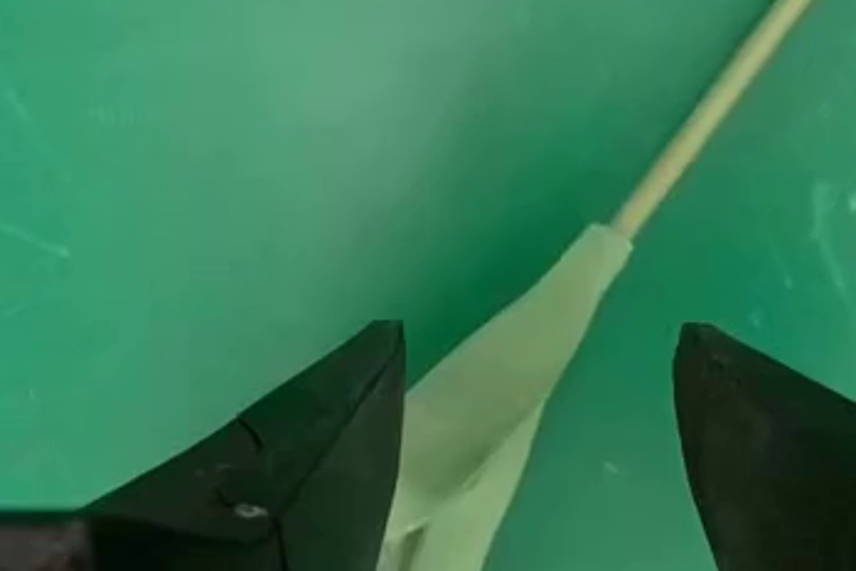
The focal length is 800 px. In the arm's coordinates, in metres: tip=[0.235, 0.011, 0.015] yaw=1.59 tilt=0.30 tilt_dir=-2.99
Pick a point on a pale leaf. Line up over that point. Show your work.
Pale leaf: at (515, 382)
Where the gripper would land: (540, 329)
Error right in the picture ~ -0.004 m
Error up in the picture ~ -0.009 m
Picture right, in the arm's axes = (cos(yaw), sin(yaw)) = (cos(1.59), sin(1.59)) = (-0.019, 1.000)
Picture up, in the arm's axes = (-sin(yaw), cos(yaw)) = (-1.000, -0.019)
Move = error right * picture right + error up * picture up = -0.004 * (-0.019, 1.000) + (-0.009) * (-1.000, -0.019) = (0.009, -0.004) m
New position = tip + move = (0.235, 0.011) + (0.009, -0.004) = (0.244, 0.007) m
Distance to move = sqrt(0.009**2 + (-0.004)**2) = 0.010 m
Lined up to begin with (within 0.02 m)? 0.010 < 0.02, so yes
